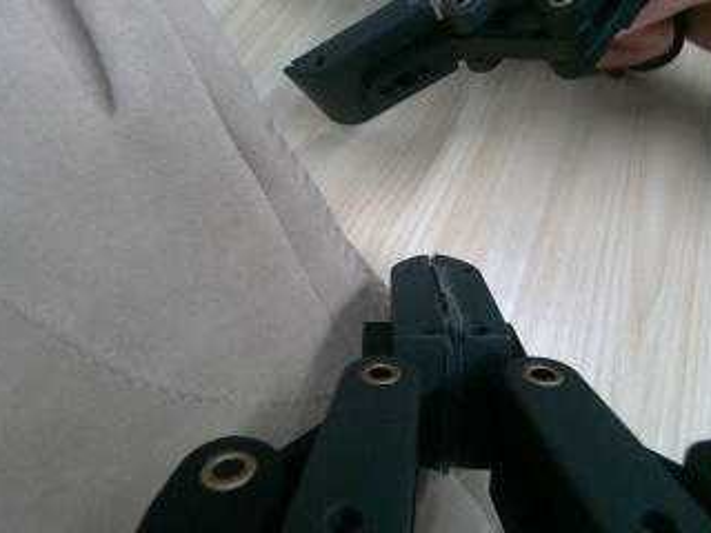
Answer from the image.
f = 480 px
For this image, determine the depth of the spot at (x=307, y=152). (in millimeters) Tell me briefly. From the lens, the spot at (x=307, y=152) is about 146 millimeters away.
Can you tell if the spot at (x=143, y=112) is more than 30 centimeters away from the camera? No.
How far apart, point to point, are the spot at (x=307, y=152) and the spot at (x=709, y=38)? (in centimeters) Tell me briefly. The Euclidean distance from the spot at (x=307, y=152) to the spot at (x=709, y=38) measures 16.0 centimeters.
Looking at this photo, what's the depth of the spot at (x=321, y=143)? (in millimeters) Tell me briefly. The depth of the spot at (x=321, y=143) is 149 millimeters.
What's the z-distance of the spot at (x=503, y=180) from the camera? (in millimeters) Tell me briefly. From where the picture was taken, the spot at (x=503, y=180) is about 158 millimeters away.
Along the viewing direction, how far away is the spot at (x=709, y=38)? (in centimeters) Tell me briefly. The distance from the camera to the spot at (x=709, y=38) is 17.3 centimeters.
